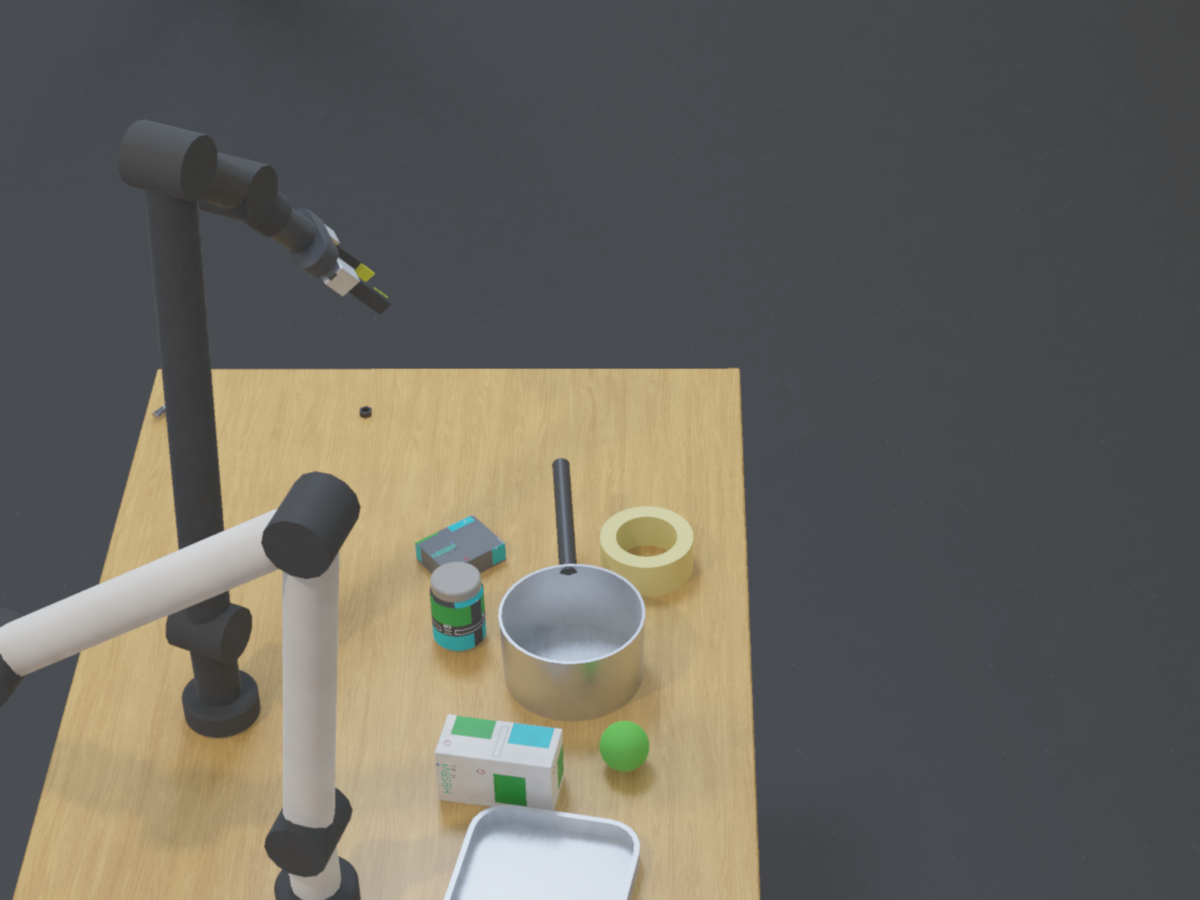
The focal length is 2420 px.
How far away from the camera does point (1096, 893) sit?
355.1 cm

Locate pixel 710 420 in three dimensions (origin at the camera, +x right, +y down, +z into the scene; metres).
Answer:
(0.148, -0.039, 3.233)

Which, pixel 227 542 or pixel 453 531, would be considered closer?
pixel 227 542

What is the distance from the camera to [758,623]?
158.15 inches

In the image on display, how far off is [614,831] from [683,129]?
9.300 feet

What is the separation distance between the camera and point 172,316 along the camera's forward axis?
2476 millimetres

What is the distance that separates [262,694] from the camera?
2841mm

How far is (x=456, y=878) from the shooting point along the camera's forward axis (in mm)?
2582

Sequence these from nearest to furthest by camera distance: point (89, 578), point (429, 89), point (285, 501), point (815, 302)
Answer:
point (285, 501) → point (89, 578) → point (815, 302) → point (429, 89)

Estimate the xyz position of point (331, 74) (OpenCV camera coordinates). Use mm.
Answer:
(-606, -848, 5460)

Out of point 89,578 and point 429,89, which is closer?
point 89,578

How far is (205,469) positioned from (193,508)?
5.1 centimetres

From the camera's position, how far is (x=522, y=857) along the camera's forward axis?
2.63m

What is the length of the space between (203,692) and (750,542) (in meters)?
1.58

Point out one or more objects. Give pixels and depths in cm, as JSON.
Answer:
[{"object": "pot", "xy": [572, 630], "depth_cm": 291.2}, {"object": "jar", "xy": [457, 606], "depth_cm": 284.2}]

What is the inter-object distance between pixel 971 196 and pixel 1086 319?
0.47m

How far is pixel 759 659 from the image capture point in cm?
395.0

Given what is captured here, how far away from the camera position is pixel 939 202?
500.3cm
